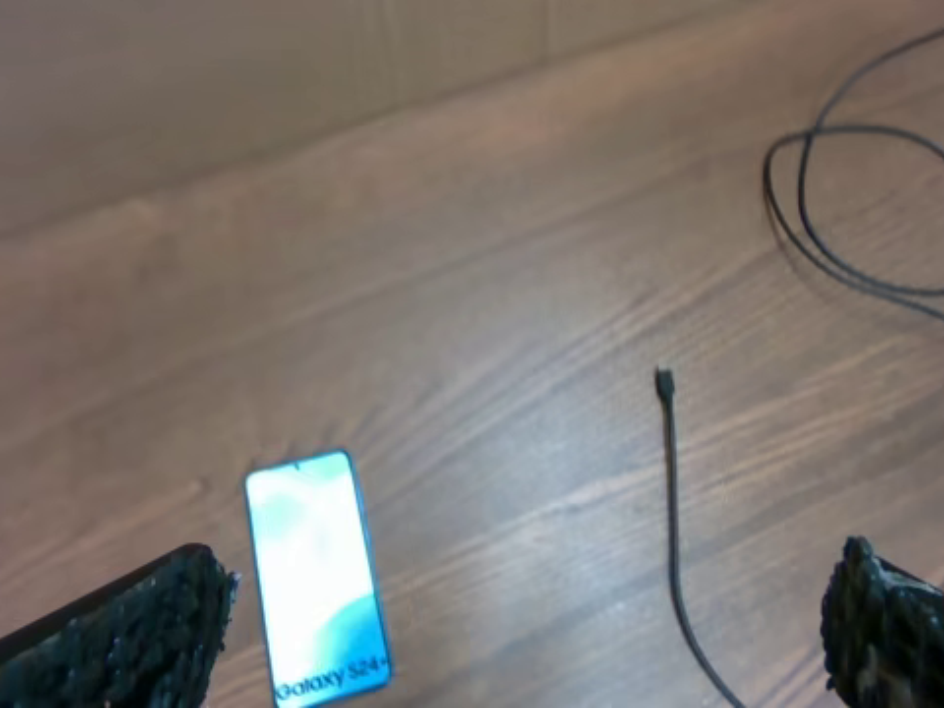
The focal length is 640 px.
Prompt: Report the horizontal and vertical correction that brings the gripper in line with the phone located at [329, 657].
a) right: 13.3 cm, down: 28.6 cm
b) left: 13.3 cm, up: 28.6 cm
c) left: 13.3 cm, down: 28.6 cm
d) right: 13.3 cm, up: 28.6 cm
Response: c

Prompt: How far away does the phone sit from the point where this was shot?
a) 16.4 cm
b) 65.4 cm
c) 41.3 cm
d) 26.0 cm
Response: c

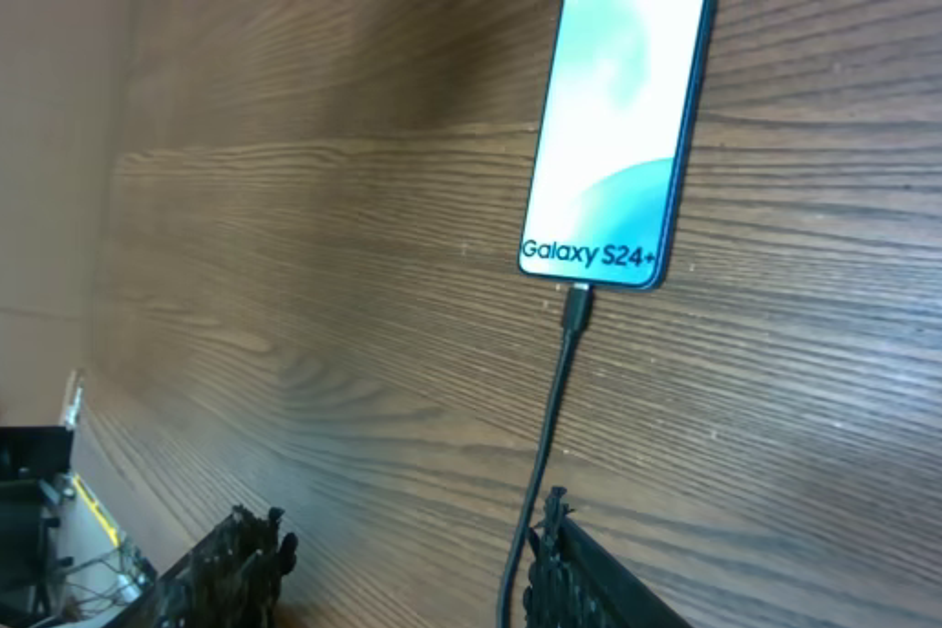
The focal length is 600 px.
Prompt: Report the horizontal and vertical correction that brings the gripper in line with the phone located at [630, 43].
a) right: 10.0 cm, down: 7.7 cm
b) left: 10.0 cm, down: 7.7 cm
c) right: 10.0 cm, up: 7.7 cm
d) left: 10.0 cm, up: 7.7 cm
Response: c

Prompt: How far away does the phone sit from the point where this was shot?
a) 9.3 cm
b) 27.5 cm
c) 47.2 cm
d) 16.0 cm
Response: b

